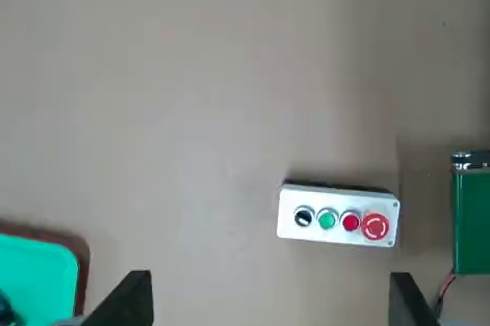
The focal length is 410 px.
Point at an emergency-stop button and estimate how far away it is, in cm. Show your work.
Pixel: (375, 224)
Opposite edges: (361, 226), (388, 226)
Apparent size = 388 - 361 = 27 px
True size ≈ 3.7 cm
Distance from the camera = focal length × true size / apparent size = 410 × 3.7 / 27 = 56.2 cm
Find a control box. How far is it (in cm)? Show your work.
Pixel: (342, 215)
Opposite edges: (278, 209), (398, 220)
Apparent size = √((398 - 278)² + (220 - 209)²) = 121 px
True size ≈ 16.9 cm
Distance from the camera = focal length × true size / apparent size = 410 × 16.9 / 121 = 57.3 cm
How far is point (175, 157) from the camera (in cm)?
63.1
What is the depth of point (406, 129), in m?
0.62
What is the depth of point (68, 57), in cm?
61.1
